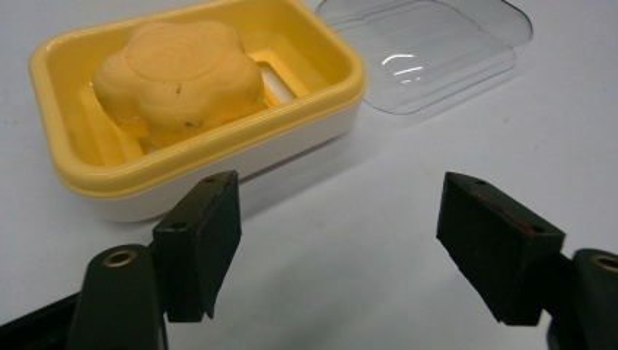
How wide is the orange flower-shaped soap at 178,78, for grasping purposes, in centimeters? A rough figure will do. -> 6
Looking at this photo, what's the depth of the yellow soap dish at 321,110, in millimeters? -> 132
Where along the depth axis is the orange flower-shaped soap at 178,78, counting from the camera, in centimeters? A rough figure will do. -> 12
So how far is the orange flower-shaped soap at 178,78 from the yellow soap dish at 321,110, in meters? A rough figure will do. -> 0.06
